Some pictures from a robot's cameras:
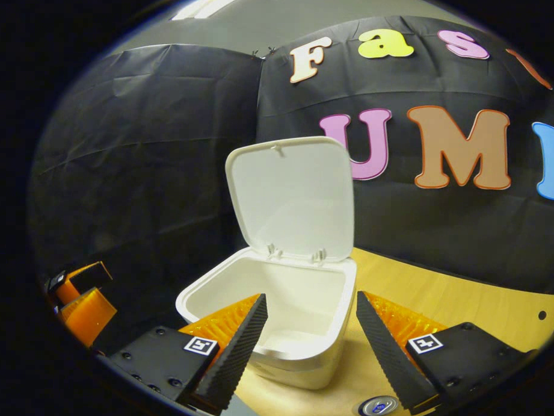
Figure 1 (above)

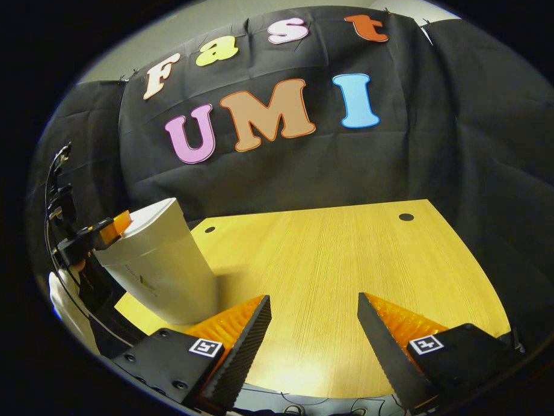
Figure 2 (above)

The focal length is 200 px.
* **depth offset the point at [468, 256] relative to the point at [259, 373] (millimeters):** 88
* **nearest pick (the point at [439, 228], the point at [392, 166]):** point at [439, 228]
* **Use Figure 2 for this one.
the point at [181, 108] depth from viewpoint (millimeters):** 803
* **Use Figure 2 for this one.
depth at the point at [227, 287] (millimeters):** 503
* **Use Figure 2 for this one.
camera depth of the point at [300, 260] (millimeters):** 548
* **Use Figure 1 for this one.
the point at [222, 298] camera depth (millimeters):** 270
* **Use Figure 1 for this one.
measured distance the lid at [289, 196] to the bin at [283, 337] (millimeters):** 371
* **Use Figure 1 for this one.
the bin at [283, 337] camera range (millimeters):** 372
